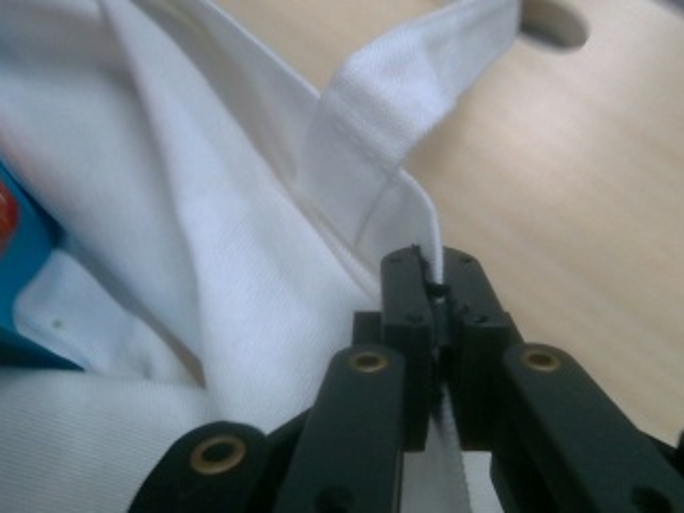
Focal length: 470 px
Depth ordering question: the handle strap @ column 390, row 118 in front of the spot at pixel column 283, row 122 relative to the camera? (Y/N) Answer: Y
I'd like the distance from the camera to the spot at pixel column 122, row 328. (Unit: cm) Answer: Roughly 14.9 cm from the viewpoint.
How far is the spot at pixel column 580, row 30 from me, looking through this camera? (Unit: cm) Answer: The camera is 24.9 cm from the spot at pixel column 580, row 30.
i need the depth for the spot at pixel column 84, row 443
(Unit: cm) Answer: Roughly 11.2 cm from the viewpoint.
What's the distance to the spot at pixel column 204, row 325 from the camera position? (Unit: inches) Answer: Maybe 5.3 in.
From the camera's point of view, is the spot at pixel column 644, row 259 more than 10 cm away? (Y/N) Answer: Y
